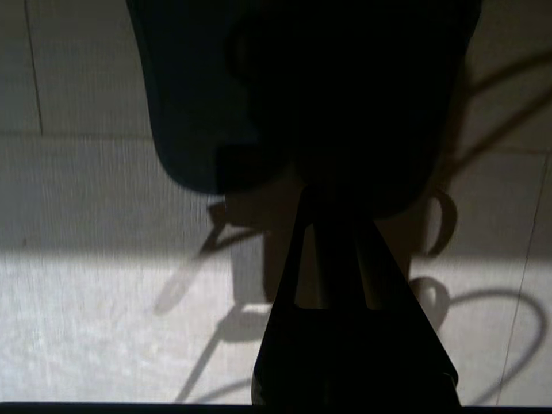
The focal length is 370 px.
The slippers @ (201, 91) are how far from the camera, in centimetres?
20.0
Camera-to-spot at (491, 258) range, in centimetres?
23.1
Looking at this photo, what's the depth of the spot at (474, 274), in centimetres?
23.4
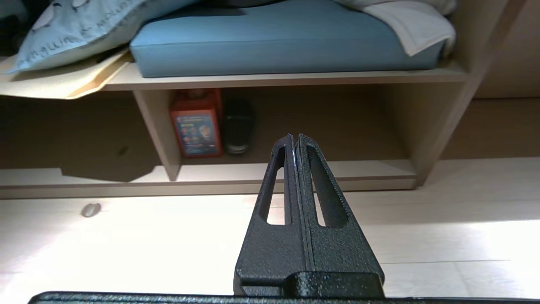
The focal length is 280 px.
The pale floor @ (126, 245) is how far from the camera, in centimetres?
81.0
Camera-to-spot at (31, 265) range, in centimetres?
77.4
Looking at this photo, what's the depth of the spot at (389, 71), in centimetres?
64.7
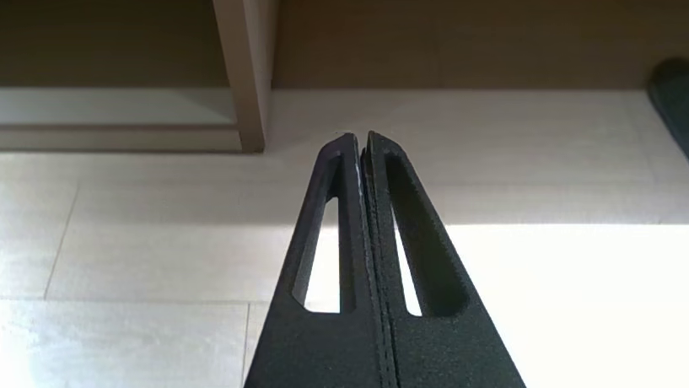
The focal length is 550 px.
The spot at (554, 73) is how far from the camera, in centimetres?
96.8
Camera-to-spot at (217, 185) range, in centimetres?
84.4
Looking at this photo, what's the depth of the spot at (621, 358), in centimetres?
72.6
